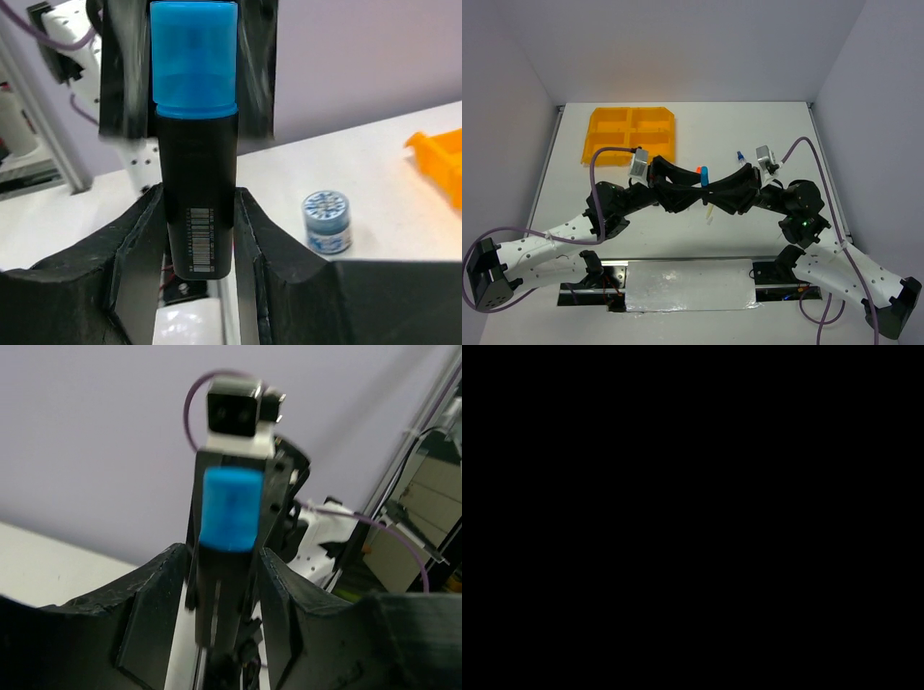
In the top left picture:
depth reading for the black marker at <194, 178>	13 cm.
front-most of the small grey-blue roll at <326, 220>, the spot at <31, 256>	The small grey-blue roll at <326, 220>.
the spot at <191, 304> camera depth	54 cm.
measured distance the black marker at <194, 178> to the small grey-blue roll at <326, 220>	43 cm.
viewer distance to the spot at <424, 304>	3 cm.
